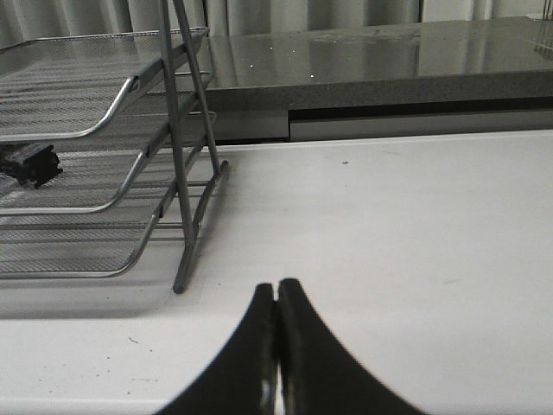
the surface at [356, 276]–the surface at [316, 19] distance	103 cm
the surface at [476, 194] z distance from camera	50 cm
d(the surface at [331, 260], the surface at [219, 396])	36 cm
